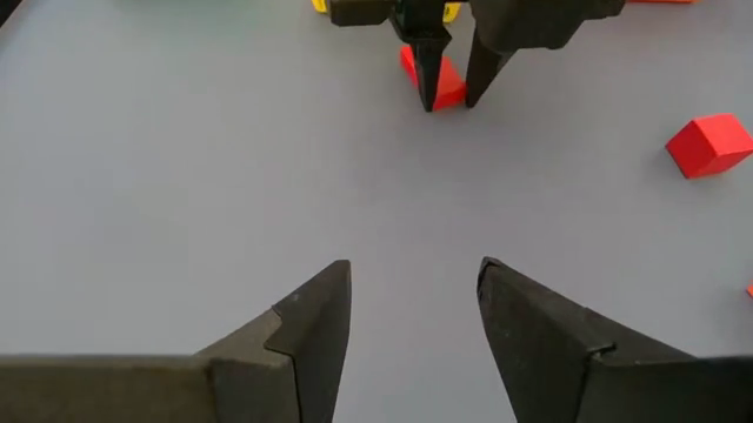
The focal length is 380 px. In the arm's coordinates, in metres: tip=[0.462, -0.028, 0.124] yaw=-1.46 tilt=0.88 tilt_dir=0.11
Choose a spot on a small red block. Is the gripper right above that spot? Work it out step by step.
Small red block: at (712, 145)
Where the gripper would land: (398, 359)
Gap right in the image: about 0.203 m
Gap up in the image: about 0.122 m
Image right, in the arm's axes = (cos(yaw), sin(yaw)) = (cos(-1.46), sin(-1.46)) = (0.111, -0.994)
Image up, in the arm's axes = (-sin(yaw), cos(yaw)) = (0.994, 0.111)
Move = gap right * image right + gap up * image up = 0.203 * (0.111, -0.994) + 0.122 * (0.994, 0.111) = (0.144, -0.188) m
Target = tip + move = (0.462, -0.028) + (0.144, -0.188) = (0.606, -0.216) m
Length of the move = sqrt(0.144^2 + (-0.188)^2) = 0.237 m
Lined up (within 0.02 m)? 0.237 >= 0.02, so no
